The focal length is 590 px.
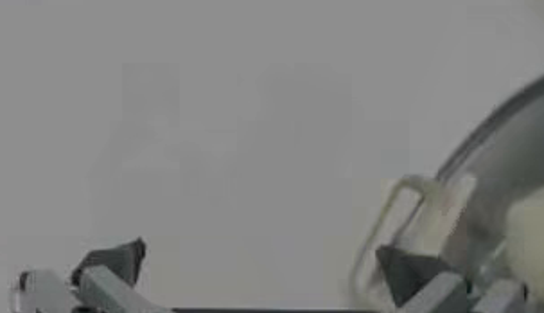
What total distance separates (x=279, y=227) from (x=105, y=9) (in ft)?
1.044

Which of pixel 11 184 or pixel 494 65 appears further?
pixel 494 65

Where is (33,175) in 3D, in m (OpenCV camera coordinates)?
(-0.264, 0.021, 0.642)

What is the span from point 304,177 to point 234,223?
0.095 meters

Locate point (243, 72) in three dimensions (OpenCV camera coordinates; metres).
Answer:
(-0.034, -0.097, 0.677)

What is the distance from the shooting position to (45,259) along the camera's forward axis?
0.637m

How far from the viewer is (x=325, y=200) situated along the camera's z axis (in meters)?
0.677

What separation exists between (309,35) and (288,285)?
28.3cm

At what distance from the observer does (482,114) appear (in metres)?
0.699

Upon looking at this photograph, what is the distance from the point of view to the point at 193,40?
0.672 m

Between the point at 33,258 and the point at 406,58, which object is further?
the point at 406,58

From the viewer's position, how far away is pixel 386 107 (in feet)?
2.263

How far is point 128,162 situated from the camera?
65.6cm

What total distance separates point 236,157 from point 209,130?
1.70 inches

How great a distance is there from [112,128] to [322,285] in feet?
0.956

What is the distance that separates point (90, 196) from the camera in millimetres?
648

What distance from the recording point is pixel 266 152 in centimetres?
67.4

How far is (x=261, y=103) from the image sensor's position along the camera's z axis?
2.223ft

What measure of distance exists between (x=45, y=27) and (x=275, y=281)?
0.386 meters

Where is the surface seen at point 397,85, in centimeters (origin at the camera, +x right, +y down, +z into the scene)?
(14.6, -8.3, 69.2)
